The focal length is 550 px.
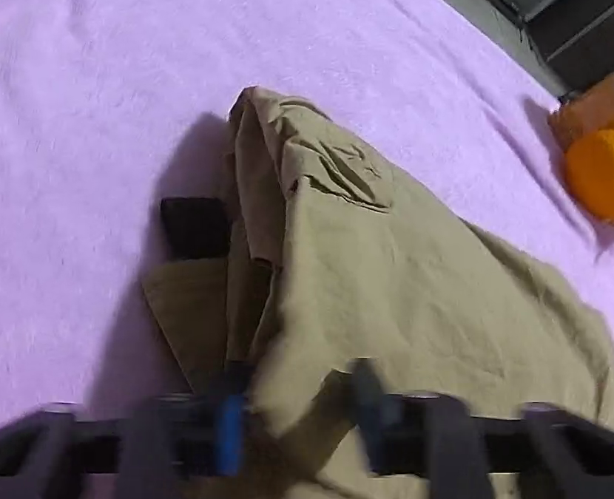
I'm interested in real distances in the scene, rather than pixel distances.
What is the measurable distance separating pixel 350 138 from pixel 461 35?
0.404 m

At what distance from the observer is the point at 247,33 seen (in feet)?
0.984

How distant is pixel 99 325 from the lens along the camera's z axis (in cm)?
17.2

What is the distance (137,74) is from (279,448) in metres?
0.178

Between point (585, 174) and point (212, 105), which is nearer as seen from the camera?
point (212, 105)

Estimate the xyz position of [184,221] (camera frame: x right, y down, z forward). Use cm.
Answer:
(-4.7, -1.1, 20.6)

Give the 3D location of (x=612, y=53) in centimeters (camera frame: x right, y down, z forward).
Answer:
(138.0, -88.0, 208.8)

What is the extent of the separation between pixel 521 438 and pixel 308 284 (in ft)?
0.266

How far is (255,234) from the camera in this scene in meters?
0.176

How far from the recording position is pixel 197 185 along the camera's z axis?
226 millimetres

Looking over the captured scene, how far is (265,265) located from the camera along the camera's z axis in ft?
0.584

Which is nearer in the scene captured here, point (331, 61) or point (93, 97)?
point (93, 97)

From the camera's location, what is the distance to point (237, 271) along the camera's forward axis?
187 mm

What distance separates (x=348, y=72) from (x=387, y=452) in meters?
0.291

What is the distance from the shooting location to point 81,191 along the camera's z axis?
189mm

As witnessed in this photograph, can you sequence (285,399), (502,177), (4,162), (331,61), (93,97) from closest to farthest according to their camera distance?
(285,399) < (4,162) < (93,97) < (331,61) < (502,177)

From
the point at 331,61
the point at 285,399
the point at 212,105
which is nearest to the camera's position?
the point at 285,399

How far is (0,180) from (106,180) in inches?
1.67

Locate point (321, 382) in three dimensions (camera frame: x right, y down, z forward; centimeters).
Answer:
(0.4, 3.6, 14.5)

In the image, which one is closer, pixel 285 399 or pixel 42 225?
pixel 285 399

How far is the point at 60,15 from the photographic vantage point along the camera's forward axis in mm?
219

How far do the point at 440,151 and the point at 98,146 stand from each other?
0.811 feet

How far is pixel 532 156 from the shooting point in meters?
0.482
